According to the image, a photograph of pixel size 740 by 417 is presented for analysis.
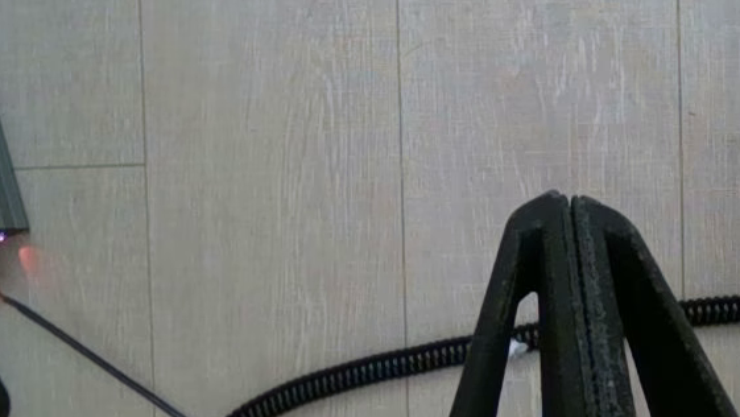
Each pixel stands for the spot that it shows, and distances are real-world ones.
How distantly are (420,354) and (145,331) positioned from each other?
232 millimetres

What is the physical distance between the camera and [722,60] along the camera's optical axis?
58.4cm

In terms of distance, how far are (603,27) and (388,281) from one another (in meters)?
0.247

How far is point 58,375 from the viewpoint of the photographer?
736 mm

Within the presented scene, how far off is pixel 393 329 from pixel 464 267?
0.241 ft

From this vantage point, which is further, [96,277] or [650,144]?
[96,277]

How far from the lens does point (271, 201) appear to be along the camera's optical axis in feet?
2.235

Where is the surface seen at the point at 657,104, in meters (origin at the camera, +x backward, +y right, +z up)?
(-0.597, 0.206, 0.075)

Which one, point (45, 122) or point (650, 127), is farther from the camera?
point (45, 122)

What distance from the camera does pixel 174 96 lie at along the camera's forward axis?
0.704 metres

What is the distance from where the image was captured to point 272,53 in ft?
2.234

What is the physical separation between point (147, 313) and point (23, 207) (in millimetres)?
137

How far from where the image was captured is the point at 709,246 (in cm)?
58.5

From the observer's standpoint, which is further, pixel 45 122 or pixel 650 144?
pixel 45 122

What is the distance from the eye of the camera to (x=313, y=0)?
2.203 feet

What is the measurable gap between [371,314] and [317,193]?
0.102m

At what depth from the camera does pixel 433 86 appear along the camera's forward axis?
2.115 ft

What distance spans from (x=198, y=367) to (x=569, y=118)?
1.153 feet

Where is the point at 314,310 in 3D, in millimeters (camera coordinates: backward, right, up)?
(-671, -42, -80)

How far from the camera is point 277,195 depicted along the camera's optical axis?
2.230 ft

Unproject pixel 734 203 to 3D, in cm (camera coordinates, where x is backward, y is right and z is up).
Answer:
(-58.0, 25.8, 0.4)
